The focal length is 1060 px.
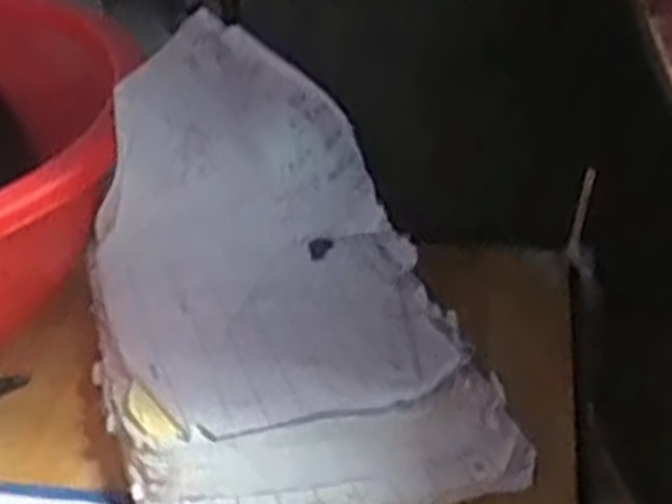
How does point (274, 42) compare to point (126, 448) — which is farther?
point (274, 42)

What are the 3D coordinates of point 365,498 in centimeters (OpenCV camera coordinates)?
(1.4, 11.6, 49.6)

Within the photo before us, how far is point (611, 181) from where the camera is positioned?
0.660m

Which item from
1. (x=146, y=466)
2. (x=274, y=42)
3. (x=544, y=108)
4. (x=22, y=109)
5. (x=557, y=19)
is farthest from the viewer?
(x=22, y=109)

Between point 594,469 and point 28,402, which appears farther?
point 594,469

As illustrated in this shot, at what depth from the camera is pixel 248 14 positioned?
0.737 meters

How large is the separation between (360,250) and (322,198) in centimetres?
4.6

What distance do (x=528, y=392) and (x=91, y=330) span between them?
287mm

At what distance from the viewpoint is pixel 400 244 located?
676 mm

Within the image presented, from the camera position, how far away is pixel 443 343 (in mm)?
583

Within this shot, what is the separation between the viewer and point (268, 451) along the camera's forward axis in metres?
0.522

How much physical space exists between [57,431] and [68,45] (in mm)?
412

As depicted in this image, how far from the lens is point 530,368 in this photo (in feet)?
2.323

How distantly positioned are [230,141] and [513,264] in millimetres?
220

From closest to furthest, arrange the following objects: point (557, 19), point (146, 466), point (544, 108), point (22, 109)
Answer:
point (146, 466), point (557, 19), point (544, 108), point (22, 109)

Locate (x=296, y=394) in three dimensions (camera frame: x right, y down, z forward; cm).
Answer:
(-2.1, 7.6, 56.2)

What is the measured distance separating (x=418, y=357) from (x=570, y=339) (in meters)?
0.175

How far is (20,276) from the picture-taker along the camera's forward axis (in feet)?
1.804

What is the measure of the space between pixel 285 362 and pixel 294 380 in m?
0.016

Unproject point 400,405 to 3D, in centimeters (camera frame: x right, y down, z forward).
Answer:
(3.3, 8.0, 54.9)

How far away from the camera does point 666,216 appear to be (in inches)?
25.82

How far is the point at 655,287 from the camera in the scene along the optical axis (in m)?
0.694

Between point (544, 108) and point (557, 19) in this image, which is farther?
point (544, 108)
